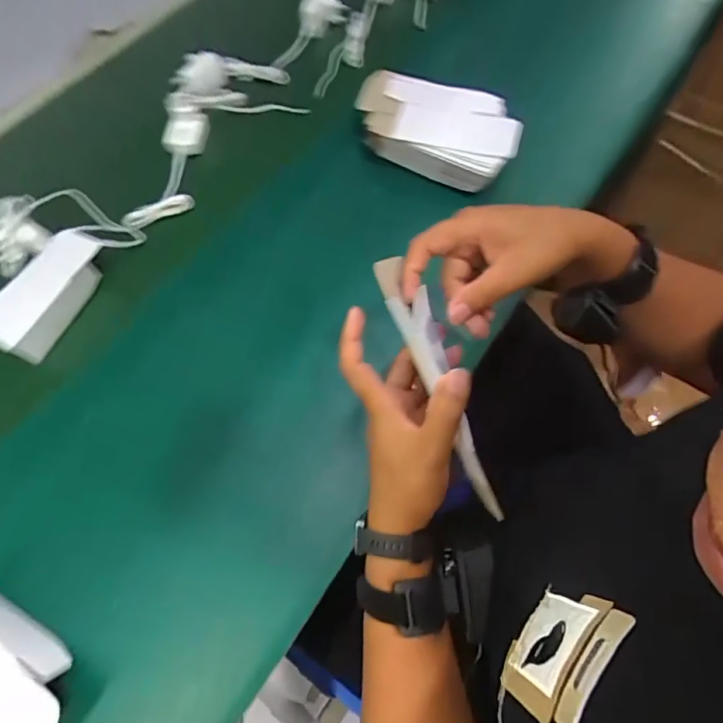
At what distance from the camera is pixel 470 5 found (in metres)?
0.63

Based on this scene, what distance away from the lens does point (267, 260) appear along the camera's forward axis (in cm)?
72.3

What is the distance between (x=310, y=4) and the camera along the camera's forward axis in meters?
0.69

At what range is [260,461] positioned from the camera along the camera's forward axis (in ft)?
2.18

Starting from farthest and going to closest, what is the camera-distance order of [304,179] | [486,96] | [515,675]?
1. [304,179]
2. [486,96]
3. [515,675]

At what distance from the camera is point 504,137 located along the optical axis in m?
0.58

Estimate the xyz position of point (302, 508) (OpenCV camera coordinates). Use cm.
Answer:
(-8.6, 21.6, 66.6)

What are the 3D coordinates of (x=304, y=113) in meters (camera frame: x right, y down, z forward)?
(-0.082, -0.356, 0.652)

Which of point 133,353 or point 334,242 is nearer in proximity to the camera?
point 133,353

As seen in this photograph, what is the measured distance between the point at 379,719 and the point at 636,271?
0.38 metres

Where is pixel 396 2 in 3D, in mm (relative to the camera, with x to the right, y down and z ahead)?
(63, -638, 808)

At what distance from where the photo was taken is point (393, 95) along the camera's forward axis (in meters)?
0.58

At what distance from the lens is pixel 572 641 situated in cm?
23.7

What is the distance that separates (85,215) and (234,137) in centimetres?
22.9

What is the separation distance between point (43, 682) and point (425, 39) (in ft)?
3.06

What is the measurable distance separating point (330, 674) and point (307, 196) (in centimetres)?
67.3

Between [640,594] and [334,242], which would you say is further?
[334,242]

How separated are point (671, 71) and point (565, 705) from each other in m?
1.11

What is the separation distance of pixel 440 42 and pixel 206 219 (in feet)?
1.58

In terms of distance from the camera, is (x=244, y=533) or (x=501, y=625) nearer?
(x=501, y=625)

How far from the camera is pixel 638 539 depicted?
1.241 ft

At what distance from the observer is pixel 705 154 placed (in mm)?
862

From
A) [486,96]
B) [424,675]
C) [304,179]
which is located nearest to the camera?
[424,675]
